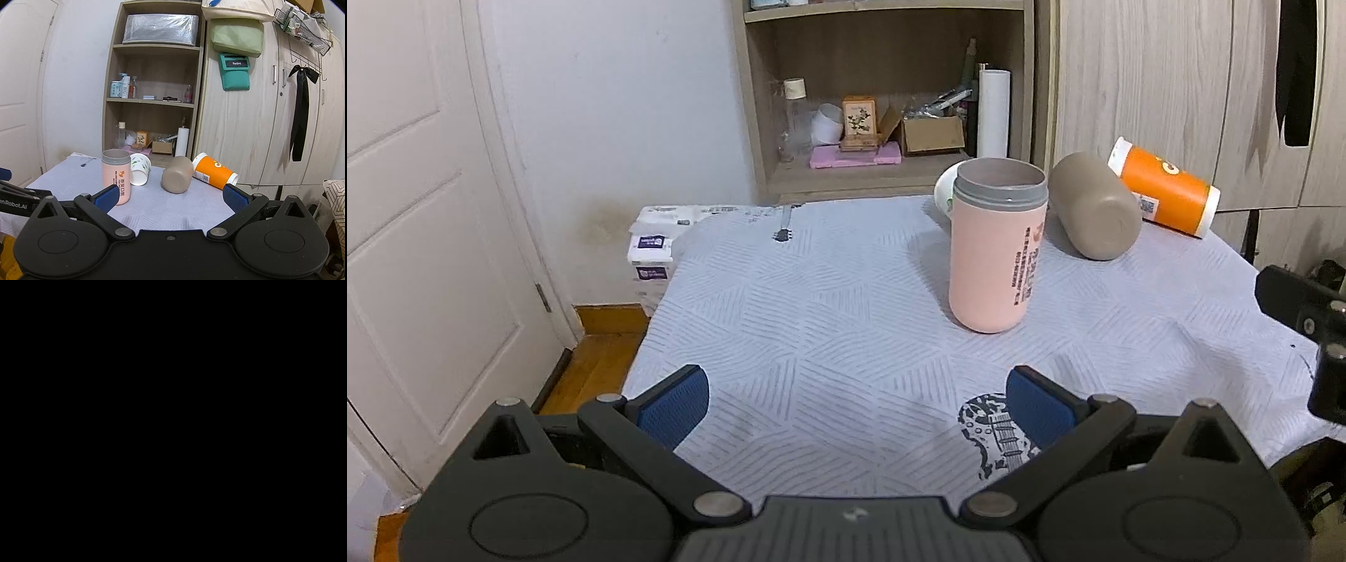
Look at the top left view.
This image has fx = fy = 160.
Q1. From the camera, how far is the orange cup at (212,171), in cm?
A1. 45.1 cm

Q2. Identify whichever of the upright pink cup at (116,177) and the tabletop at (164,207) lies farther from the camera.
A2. The tabletop

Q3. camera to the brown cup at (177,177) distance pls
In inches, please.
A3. 15.3 in

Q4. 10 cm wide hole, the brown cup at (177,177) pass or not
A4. Yes

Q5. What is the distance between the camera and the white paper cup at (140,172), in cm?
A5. 41.1 cm

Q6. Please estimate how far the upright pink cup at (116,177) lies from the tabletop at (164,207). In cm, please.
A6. 12.8 cm

